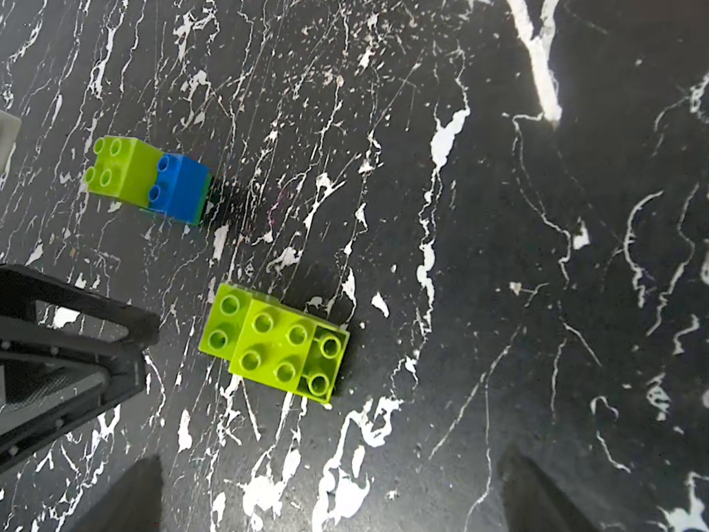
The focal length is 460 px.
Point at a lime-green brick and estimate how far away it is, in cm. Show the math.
Location: (281, 347)
Edges: (207, 320), (340, 364)
Apparent span = sqrt((340 - 207)^2 + (364 - 320)^2) = 140 px
True span ≈ 6.3 cm
Depth = focal length * true span / apparent span = 460 * 6.3 / 140 = 20.7 cm
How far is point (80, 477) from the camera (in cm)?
29.2
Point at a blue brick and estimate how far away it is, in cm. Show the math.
Location: (176, 195)
Edges: (156, 180), (206, 196)
Apparent span = sqrt((206 - 156)^2 + (196 - 180)^2) = 52 px
True span ≈ 2.8 cm
Depth = focal length * true span / apparent span = 460 * 2.8 / 52 = 24.8 cm
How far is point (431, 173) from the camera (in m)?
0.219
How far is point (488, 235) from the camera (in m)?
0.199
